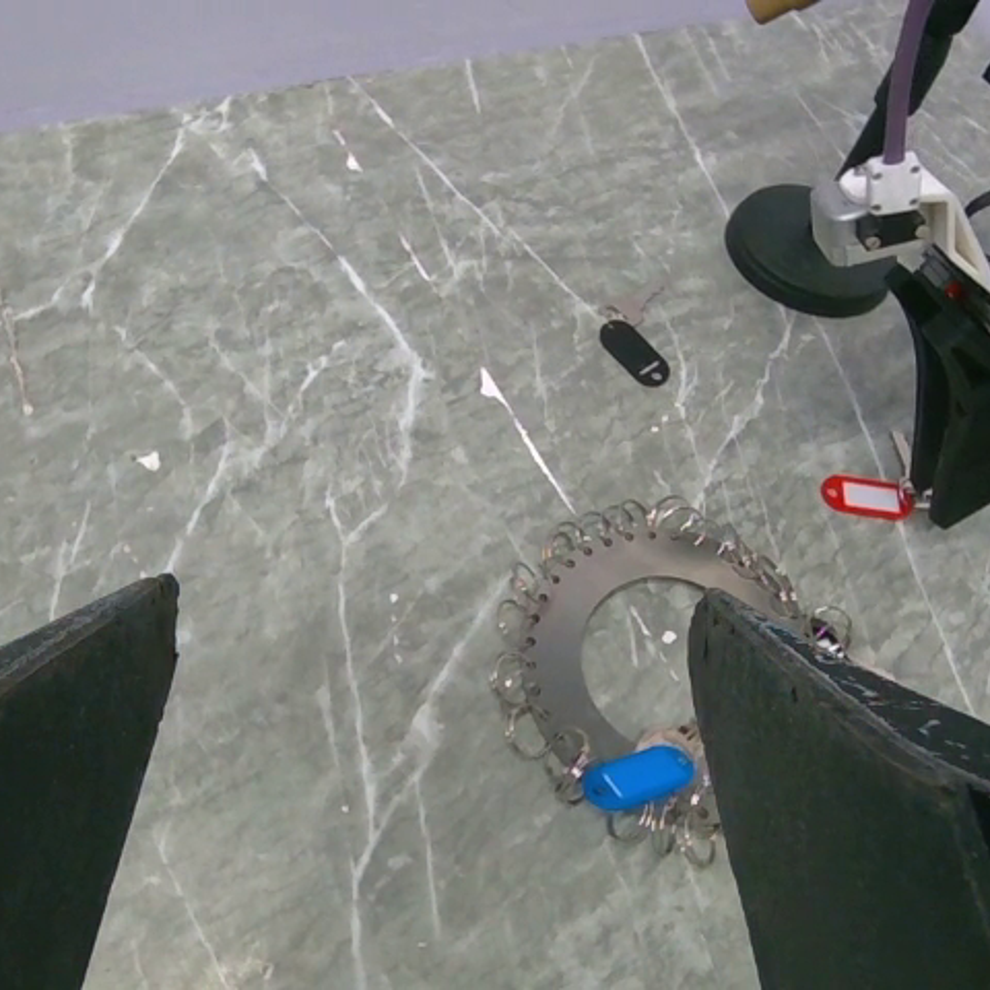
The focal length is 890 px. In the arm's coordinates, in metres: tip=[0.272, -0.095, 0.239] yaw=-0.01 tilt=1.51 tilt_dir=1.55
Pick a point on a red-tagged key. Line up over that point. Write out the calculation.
Red-tagged key: pixel (863, 496)
Going straight down, the gripper lands at: (370, 896)
Gap right in the image ≈ 0.246 m
Gap up in the image ≈ 0.204 m
Image right, in the arm's axes = (cos(yaw), sin(yaw)) = (cos(-0.01), sin(-0.01)) = (1.000, -0.010)
Image up, in the arm's axes = (-sin(yaw), cos(yaw)) = (0.010, 1.000)
Move = gap right × image right + gap up × image up = 0.246 × (1.000, -0.010) + 0.204 × (0.010, 1.000) = (0.248, 0.202) m
Target = tip + move = (0.272, -0.095) + (0.248, 0.202) = (0.520, 0.107) m
Distance to move = √(0.248² + 0.202²) = 0.320 m
Lined up before moving (within 0.02 m)? 0.320 ≥ 0.02, so no
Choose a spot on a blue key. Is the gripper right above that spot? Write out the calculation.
Blue key: pixel (638, 778)
Going straight down, the gripper lands at: (370, 896)
Gap right in the image ≈ 0.102 m
Gap up in the image ≈ 0.043 m
Image right, in the arm's axes = (cos(yaw), sin(yaw)) = (cos(-0.01), sin(-0.01)) = (1.000, -0.010)
Image up, in the arm's axes = (-sin(yaw), cos(yaw)) = (0.010, 1.000)
Move = gap right × image right + gap up × image up = 0.102 × (1.000, -0.010) + 0.043 × (0.010, 1.000) = (0.102, 0.042) m
Target = tip + move = (0.272, -0.095) + (0.102, 0.042) = (0.374, -0.053) m
Distance to move = √(0.102² + 0.042²) = 0.110 m
Lined up (within 0.02 m)? 0.110 ≥ 0.02, so no
